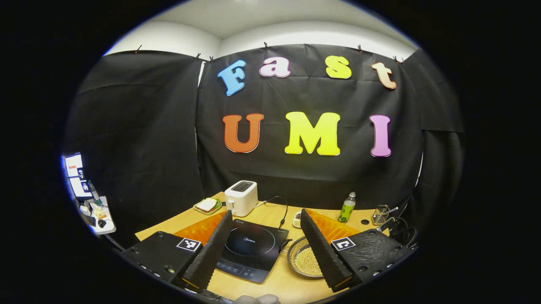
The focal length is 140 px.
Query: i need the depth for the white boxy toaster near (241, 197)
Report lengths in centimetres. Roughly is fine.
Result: 61 centimetres
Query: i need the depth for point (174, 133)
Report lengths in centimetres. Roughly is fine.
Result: 81 centimetres
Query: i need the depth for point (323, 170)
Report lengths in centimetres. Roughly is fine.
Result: 77 centimetres
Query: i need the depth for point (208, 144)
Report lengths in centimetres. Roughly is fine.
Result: 97 centimetres
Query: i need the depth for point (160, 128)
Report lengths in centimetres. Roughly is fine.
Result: 71 centimetres
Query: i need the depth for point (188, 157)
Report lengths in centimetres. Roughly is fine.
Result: 91 centimetres
